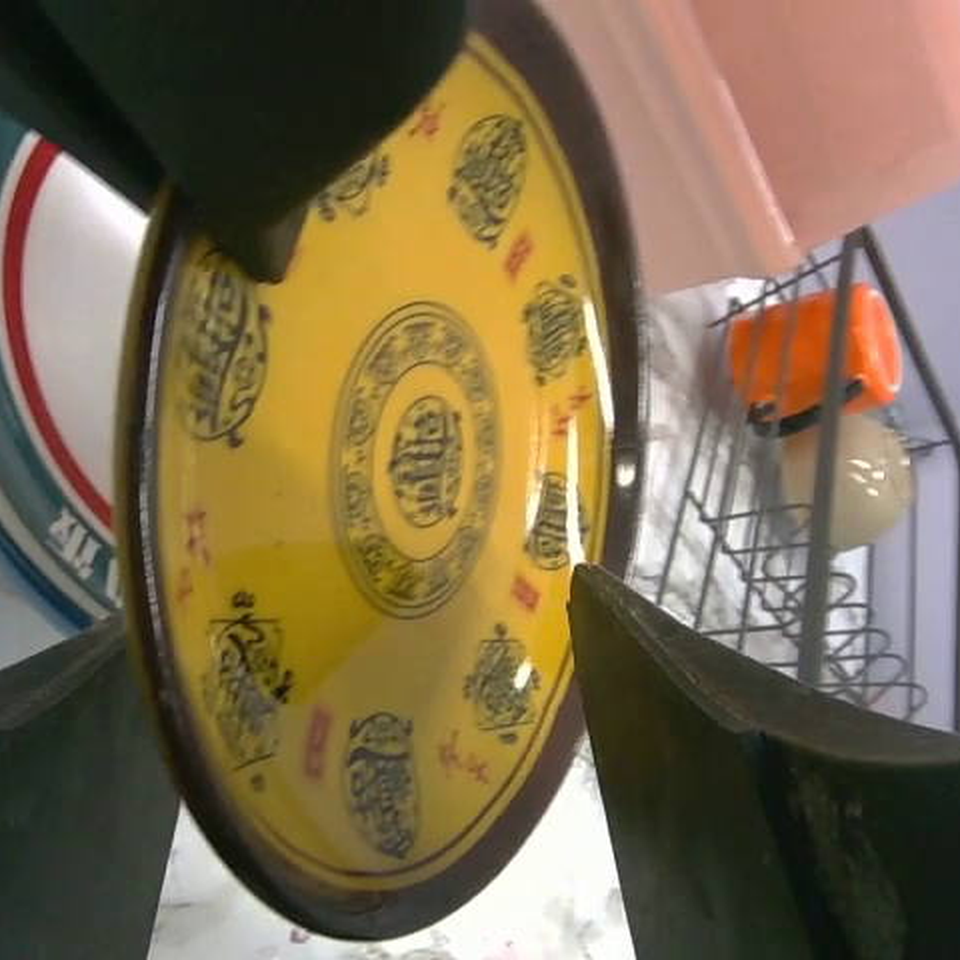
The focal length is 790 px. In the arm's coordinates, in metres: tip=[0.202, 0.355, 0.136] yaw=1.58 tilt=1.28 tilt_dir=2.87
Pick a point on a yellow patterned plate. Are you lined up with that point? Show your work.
Yellow patterned plate: pixel (381, 449)
Going straight down, the gripper lands at: (387, 588)
Error right in the image ~ -0.019 m
Error up in the image ~ 0.018 m
Image right, in the arm's axes = (cos(yaw), sin(yaw)) = (cos(1.58), sin(1.58)) = (-0.009, 1.000)
Image up, in the arm's axes = (-sin(yaw), cos(yaw)) = (-1.000, -0.009)
Move = error right * image right + error up * image up = -0.019 * (-0.009, 1.000) + 0.018 * (-1.000, -0.009) = (-0.018, -0.019) m
Target = tip + move = (0.202, 0.355) + (-0.018, -0.019) = (0.184, 0.336) m
Distance to move = sqrt((-0.018)**2 + (-0.019)**2) = 0.026 m
Lined up (within 0.02 m)? 0.026 >= 0.02, so no
